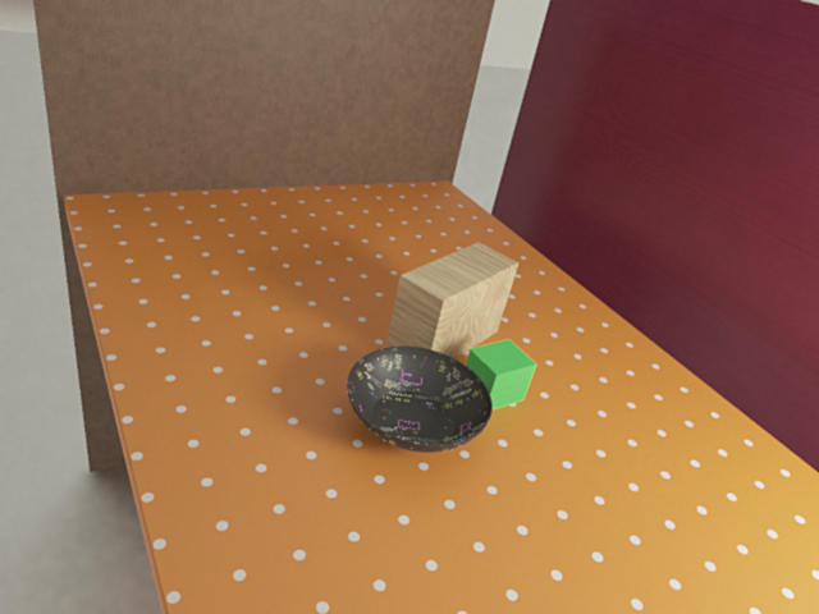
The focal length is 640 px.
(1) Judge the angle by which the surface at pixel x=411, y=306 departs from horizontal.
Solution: 90°
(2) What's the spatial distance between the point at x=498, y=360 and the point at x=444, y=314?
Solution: 0.089 m
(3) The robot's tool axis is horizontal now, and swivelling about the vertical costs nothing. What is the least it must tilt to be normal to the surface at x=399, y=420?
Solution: 90°
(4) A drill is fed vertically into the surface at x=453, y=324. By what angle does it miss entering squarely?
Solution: 90°
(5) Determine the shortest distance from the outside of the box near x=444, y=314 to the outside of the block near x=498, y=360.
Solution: 0.039 m
